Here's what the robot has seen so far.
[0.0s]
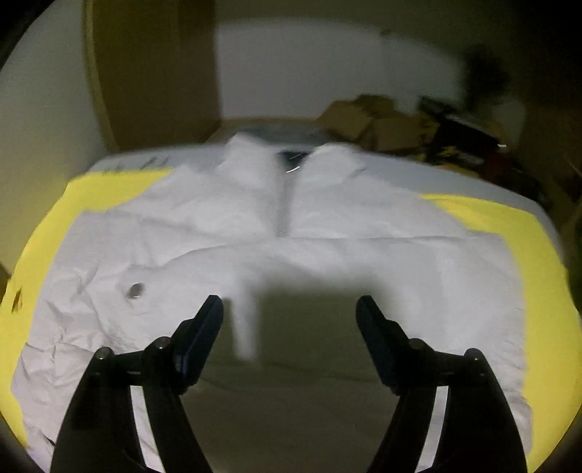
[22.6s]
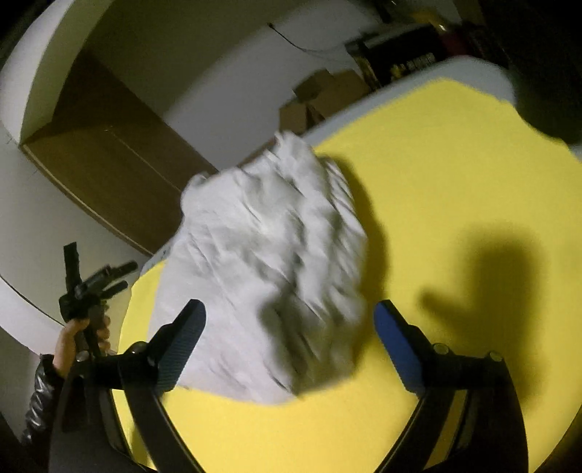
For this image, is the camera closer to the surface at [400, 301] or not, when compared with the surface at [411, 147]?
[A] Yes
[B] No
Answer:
A
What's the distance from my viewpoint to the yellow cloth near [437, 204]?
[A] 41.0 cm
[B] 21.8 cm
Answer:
B
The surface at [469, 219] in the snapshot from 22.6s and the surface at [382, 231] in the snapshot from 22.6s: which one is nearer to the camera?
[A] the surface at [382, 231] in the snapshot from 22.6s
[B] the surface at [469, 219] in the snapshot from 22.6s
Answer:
B
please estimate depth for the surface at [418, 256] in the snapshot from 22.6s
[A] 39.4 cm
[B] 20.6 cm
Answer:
B
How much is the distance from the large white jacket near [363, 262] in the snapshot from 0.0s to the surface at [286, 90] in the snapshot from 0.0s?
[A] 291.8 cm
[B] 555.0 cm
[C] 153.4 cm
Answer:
C
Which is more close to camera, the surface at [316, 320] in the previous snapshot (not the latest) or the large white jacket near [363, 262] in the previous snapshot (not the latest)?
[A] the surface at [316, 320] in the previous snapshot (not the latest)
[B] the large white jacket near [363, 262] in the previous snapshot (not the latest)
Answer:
A
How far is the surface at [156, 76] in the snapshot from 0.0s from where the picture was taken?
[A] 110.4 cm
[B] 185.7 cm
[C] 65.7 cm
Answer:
C
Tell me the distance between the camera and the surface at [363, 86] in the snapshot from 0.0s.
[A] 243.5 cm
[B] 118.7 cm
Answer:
B
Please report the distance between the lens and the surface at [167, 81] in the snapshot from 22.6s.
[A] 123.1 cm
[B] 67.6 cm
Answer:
A
